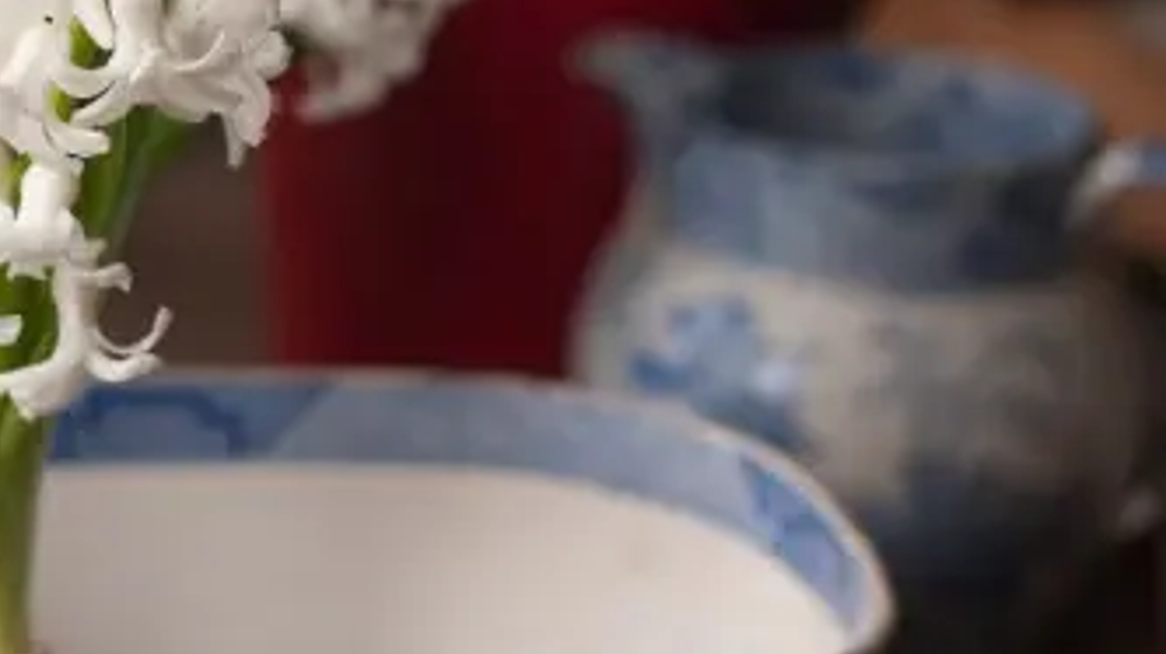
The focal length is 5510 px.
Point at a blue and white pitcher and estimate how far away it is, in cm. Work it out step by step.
Position in the image: (884, 309)
Endpoints: (660, 36), (1094, 554)
Apparent size = sqrt((1094 - 660)**2 + (554 - 36)**2) = 676 px
Actual size ~ 16.1 cm
Distance from the camera = focal length * actual size / apparent size = 5510 * 16.1 / 676 = 131.2 cm
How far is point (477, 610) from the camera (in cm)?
121.0
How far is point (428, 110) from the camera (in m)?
1.46
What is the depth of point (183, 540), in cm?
121.6
